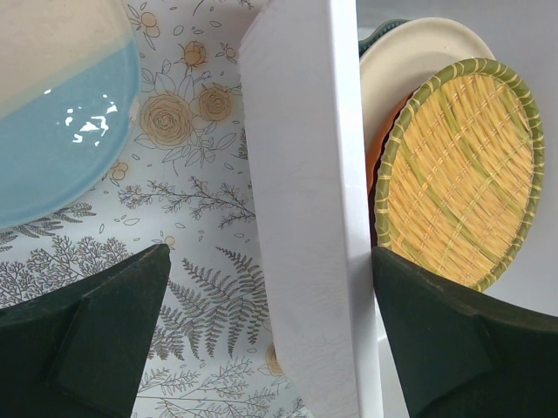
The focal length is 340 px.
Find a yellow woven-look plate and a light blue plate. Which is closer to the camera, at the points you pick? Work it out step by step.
Yellow woven-look plate: pixel (459, 173), depth ≈ 25.6 cm
Light blue plate: pixel (63, 139), depth ≈ 22.9 cm
Comparison: 22.9 < 25.6
Closer: light blue plate
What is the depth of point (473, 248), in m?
0.272
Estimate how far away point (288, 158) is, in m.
0.183
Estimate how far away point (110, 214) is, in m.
0.248
